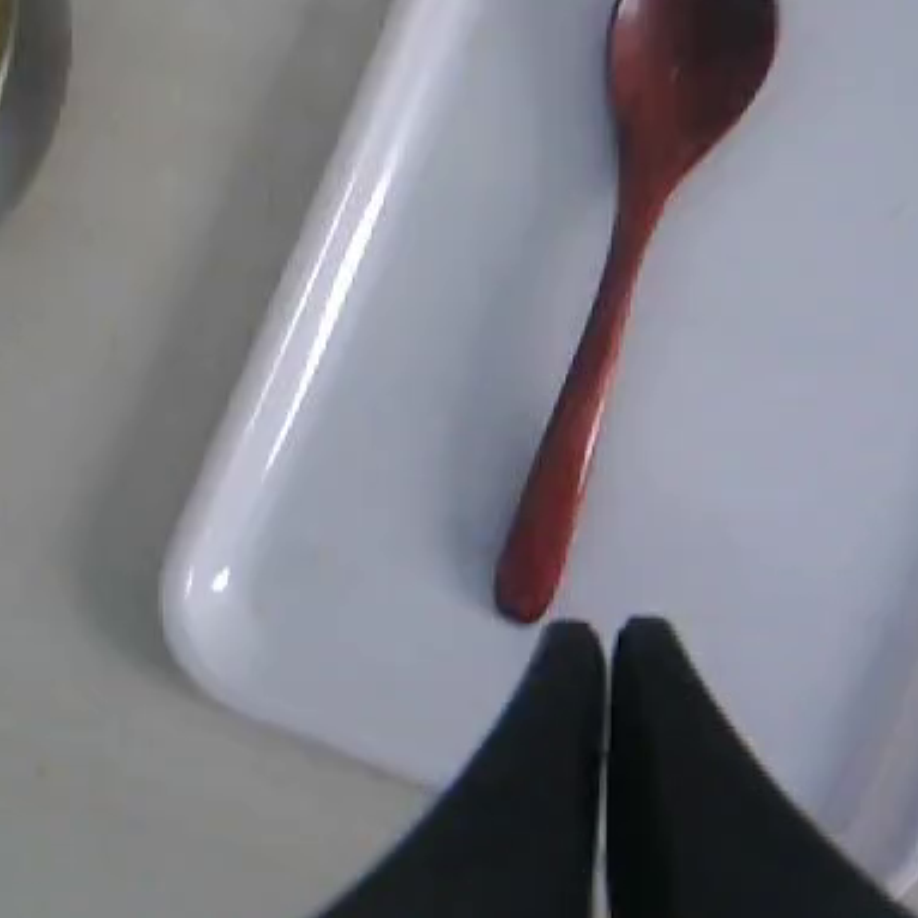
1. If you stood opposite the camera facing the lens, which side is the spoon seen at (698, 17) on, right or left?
Left
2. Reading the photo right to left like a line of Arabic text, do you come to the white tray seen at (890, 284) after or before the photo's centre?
Before
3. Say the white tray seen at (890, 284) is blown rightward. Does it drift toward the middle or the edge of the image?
The edge
